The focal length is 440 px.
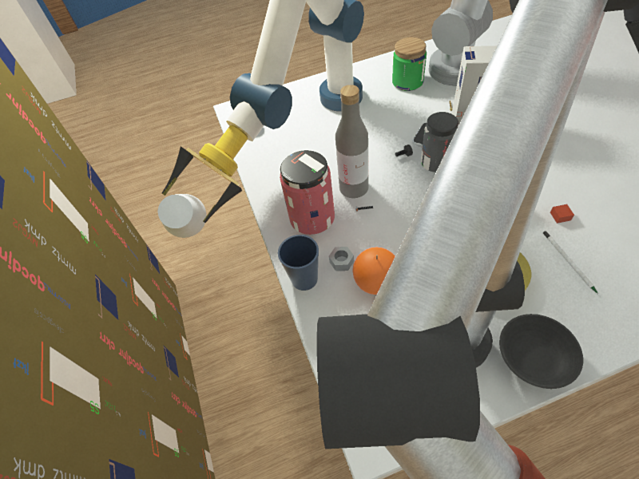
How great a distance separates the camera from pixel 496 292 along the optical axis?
0.51 meters

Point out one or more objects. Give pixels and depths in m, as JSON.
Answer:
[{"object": "nut", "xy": [339, 253], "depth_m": 0.799}, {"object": "jar", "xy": [409, 64], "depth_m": 1.006}, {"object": "block", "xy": [561, 213], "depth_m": 0.797}, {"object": "bowl", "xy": [541, 351], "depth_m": 0.668}]

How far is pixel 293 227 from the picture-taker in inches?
33.27

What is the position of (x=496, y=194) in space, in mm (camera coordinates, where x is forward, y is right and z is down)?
(222, 89, -23)

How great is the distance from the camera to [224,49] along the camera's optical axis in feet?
8.28

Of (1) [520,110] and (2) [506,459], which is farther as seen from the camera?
(1) [520,110]

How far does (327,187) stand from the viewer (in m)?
0.76

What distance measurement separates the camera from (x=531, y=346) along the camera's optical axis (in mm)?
674

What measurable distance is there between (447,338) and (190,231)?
67.3 cm

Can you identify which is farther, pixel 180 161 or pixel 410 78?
pixel 410 78

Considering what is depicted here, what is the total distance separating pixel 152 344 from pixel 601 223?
101.6 cm

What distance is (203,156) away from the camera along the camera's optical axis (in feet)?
2.56

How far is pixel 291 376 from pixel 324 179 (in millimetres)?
823

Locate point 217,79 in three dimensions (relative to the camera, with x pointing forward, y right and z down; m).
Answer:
(2.352, -0.542, -0.852)

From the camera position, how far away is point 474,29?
3.140 feet

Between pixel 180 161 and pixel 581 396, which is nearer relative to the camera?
pixel 180 161

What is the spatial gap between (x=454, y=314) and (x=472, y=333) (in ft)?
1.39

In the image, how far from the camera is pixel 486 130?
0.23 m
